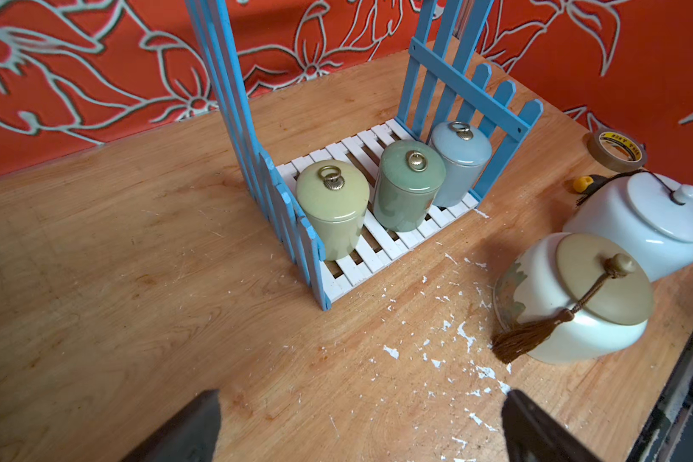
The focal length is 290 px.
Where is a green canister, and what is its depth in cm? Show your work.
Pixel: (411, 169)
Opposite edges: (377, 181), (436, 192)
Size in pixels = √((436 − 377)² + (192 − 181)²) = 60 px
Real size ≈ 7.1 cm
Depth = focal length × real size ÷ size in pixels = 290 × 7.1 ÷ 60 = 34.3 cm
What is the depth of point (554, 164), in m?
0.534
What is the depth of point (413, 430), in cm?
29.4
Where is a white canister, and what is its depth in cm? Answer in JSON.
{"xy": [552, 275], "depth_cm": 29.6}
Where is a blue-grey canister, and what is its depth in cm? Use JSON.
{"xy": [459, 140], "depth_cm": 36.1}
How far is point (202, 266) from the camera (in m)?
0.356
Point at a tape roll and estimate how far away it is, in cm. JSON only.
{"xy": [614, 149], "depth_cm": 58.1}
